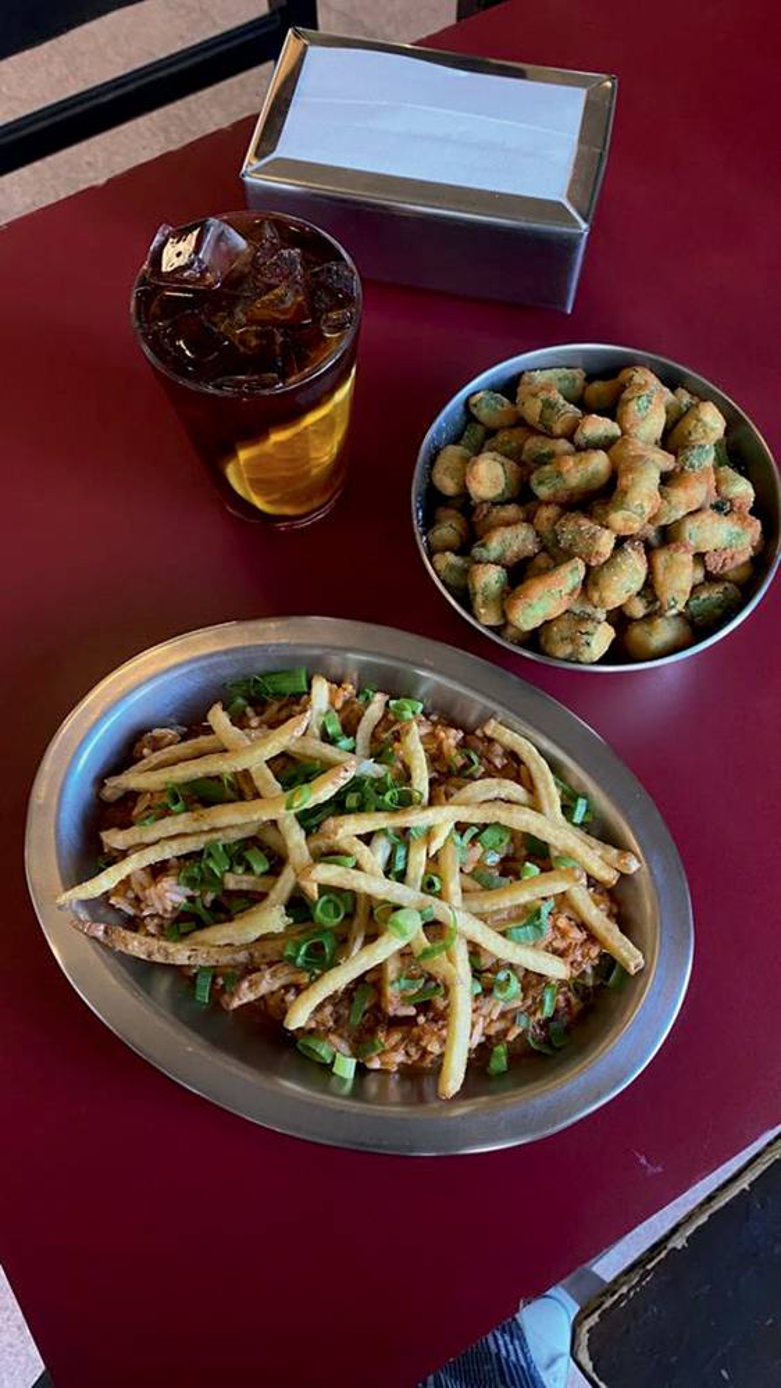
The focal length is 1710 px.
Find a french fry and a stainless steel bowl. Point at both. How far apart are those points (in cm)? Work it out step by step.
French fry: at (481, 814), depth: about 63.9 cm
Stainless steel bowl: at (271, 1056), depth: about 63.5 cm
Difference across the image: about 11.9 cm
Depth difference = 63.9 - 63.5 = 0.4 cm
Total distance = sqrt(difference across the image^2 + depth difference^2) = sqrt(11.9^2 + 0.4^2) = 11.9 cm
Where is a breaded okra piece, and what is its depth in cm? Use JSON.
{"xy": [716, 531], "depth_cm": 68.3}
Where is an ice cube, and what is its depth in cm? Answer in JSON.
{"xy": [198, 254], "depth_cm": 65.4}
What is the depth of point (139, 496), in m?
0.763
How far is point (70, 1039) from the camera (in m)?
0.661
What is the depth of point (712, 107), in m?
0.861
